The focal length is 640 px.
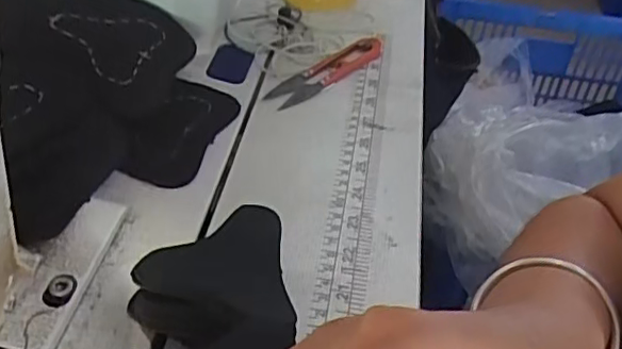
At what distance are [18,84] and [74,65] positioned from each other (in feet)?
0.11

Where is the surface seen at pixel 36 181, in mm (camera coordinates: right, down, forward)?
(-136, 3, 315)

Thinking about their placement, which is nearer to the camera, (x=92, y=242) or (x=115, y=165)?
(x=92, y=242)

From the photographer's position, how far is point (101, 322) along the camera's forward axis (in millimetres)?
287

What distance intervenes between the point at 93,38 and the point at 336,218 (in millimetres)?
177

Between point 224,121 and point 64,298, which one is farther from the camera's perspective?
point 224,121

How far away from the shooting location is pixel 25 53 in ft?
1.09

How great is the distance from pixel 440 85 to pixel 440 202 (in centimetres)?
12.0

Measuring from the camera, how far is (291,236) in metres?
0.35

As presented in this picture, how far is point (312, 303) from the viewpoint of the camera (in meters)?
0.31

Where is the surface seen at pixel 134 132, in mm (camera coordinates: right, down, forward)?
(-102, -24, 367)

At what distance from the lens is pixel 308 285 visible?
322 mm

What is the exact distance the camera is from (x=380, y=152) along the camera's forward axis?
0.42 m

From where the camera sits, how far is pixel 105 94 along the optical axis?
35.6 cm

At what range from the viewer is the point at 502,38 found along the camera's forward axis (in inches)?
47.48

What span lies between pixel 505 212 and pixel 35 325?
40.2 cm

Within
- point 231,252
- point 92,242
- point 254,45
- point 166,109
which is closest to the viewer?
point 231,252

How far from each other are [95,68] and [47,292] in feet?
0.44

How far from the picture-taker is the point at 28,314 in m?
0.27

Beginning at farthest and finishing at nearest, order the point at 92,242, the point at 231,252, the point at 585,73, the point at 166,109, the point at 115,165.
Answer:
the point at 585,73 > the point at 166,109 > the point at 115,165 > the point at 92,242 > the point at 231,252

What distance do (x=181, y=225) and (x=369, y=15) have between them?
13.29 inches

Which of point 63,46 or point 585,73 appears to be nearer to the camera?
point 63,46

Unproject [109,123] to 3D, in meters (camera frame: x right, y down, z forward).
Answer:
(-0.112, -0.028, 0.352)
